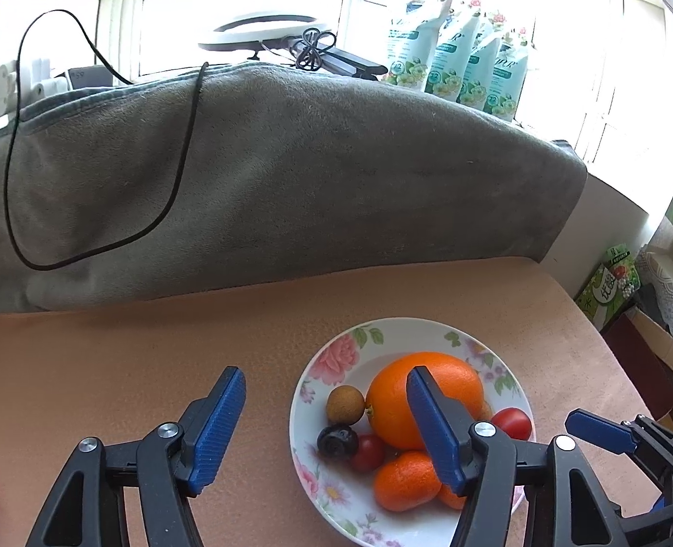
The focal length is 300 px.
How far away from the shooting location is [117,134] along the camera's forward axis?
0.139 meters

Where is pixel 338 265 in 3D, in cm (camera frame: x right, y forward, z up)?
(0.2, 27.5, 0.7)

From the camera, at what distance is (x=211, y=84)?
0.516 feet

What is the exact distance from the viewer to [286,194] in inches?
7.92

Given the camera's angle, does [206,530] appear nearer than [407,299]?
Yes

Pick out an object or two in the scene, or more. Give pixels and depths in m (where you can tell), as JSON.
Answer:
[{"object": "brown longan", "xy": [345, 404], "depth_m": 0.163}, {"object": "cardboard box", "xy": [645, 350]}, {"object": "flowered plate", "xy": [332, 504], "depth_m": 0.123}, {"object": "black cable", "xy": [178, 176]}, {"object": "red tomato", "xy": [515, 420], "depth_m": 0.153}, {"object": "grey blanket", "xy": [284, 167], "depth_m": 0.190}]

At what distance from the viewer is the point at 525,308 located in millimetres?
308

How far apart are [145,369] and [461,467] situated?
22.4cm

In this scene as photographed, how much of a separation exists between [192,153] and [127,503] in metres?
0.239

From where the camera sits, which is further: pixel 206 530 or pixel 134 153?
pixel 134 153

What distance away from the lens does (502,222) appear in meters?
0.319

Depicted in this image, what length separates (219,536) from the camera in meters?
0.112

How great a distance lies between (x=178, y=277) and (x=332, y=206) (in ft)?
0.435

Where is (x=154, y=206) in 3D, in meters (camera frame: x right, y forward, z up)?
(-0.129, 0.180, 0.050)

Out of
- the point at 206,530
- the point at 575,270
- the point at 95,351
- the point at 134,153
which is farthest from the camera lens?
the point at 575,270

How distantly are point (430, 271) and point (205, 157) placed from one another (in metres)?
0.251

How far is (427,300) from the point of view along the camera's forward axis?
28.7 centimetres

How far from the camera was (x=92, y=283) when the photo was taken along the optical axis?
0.619 feet
